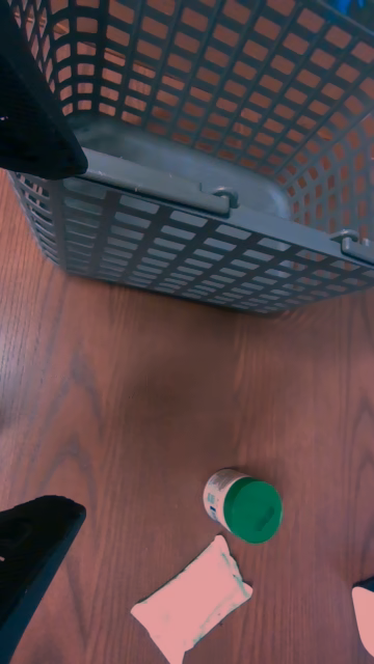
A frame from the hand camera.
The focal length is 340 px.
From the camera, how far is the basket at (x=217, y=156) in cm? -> 50.7 cm
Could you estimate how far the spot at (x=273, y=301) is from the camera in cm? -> 41.5 cm
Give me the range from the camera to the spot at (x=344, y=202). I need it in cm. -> 42.3 cm
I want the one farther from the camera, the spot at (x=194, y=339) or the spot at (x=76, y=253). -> The spot at (x=194, y=339)
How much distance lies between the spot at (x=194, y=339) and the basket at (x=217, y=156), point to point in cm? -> 28.2 cm
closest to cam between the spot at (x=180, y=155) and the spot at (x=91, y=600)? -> The spot at (x=91, y=600)
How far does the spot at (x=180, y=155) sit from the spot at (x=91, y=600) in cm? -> 58.2 cm
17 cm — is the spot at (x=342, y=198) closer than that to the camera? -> No
